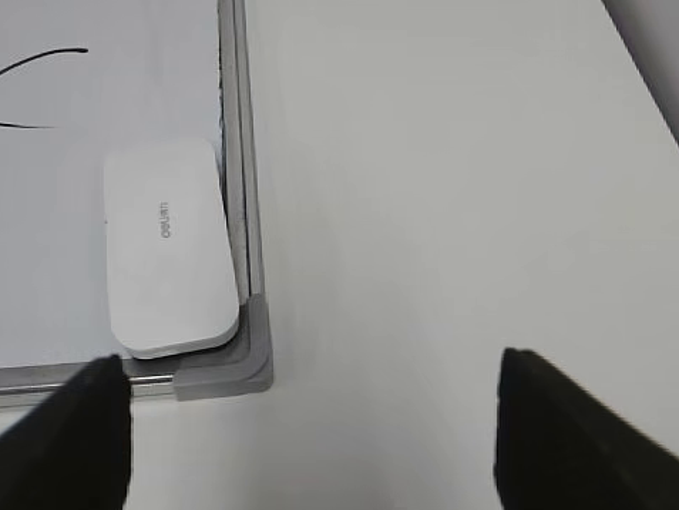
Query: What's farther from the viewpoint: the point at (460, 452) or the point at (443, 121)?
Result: The point at (443, 121).
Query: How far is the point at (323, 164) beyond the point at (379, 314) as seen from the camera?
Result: 5.9 centimeters.
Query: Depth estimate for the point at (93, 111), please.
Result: 43.5 centimeters.
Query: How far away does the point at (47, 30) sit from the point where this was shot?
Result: 48.0 centimeters.
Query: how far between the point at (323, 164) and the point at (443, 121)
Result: 8.7 centimeters.
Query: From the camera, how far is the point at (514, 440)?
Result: 11.1 centimeters.
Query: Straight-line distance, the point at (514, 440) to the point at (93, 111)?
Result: 39.0 centimeters.
